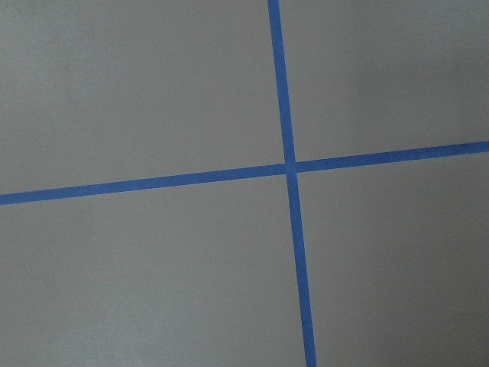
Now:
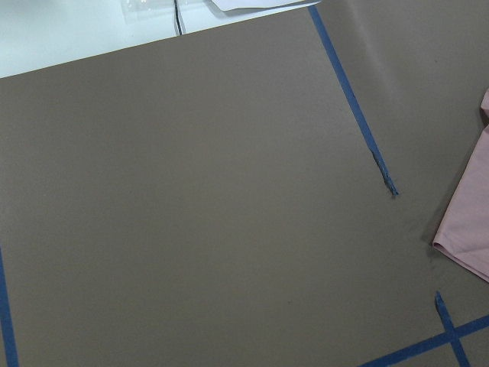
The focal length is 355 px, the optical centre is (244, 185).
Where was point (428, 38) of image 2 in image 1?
out of view
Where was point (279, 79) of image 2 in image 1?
out of view
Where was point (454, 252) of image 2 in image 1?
out of view
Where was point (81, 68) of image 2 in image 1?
out of view
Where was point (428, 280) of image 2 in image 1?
out of view
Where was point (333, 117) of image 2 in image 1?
out of view
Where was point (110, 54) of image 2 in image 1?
out of view
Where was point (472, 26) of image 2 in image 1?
out of view
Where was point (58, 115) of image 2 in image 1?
out of view
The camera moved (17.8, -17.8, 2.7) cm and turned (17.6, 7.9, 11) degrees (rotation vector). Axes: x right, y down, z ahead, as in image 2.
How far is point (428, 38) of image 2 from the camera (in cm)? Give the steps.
Same point in image 1: out of view, so can't triangulate
Estimated depth ~ 43.9 cm
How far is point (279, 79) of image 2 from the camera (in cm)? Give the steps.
Same point in image 1: out of view, so can't triangulate
Estimated depth ~ 41.2 cm
